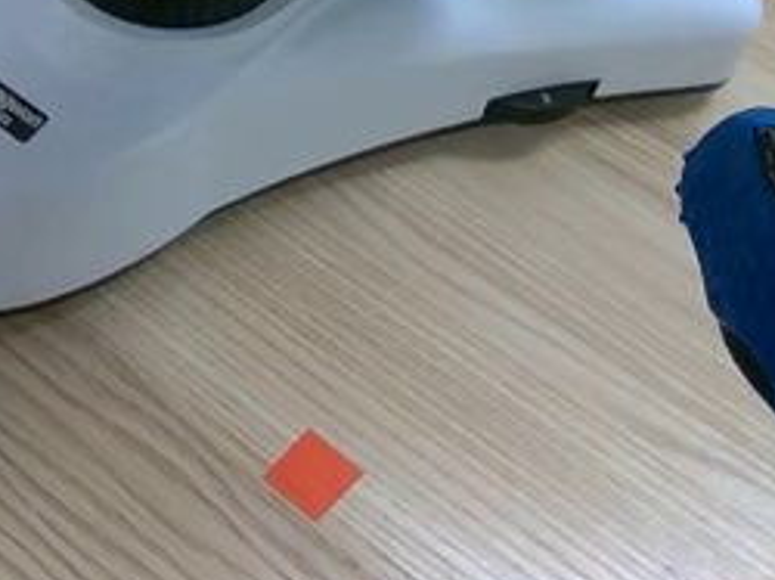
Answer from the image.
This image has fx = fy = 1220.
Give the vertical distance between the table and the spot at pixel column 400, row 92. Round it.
Its height is 4 centimetres.
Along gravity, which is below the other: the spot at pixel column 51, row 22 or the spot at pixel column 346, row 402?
The spot at pixel column 346, row 402 is lower.
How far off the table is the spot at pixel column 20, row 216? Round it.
Its height is 4 centimetres.
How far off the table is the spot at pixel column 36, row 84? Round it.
It's 6 centimetres up.
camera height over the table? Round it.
It's 30 centimetres up.
